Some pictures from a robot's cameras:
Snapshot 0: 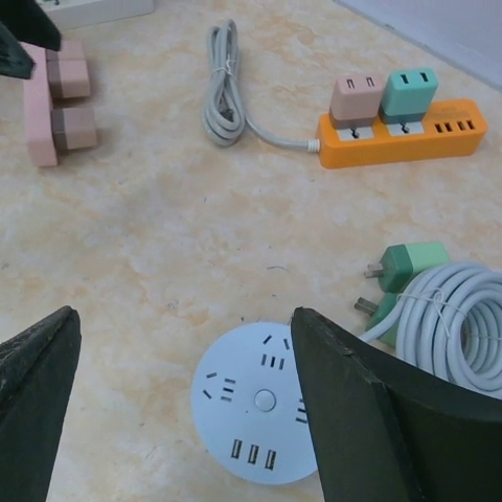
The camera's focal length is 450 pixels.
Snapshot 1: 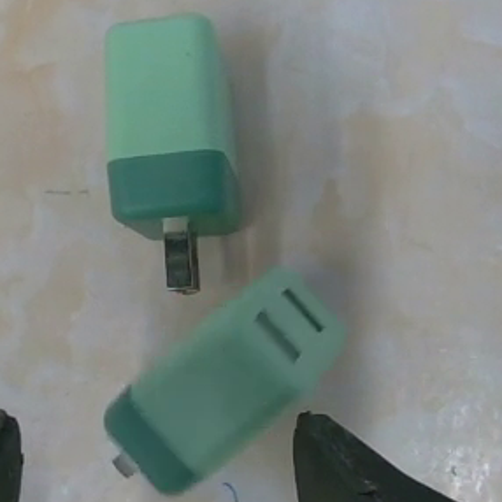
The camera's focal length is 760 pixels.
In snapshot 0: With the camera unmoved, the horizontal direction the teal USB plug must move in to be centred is left.
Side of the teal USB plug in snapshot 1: left.
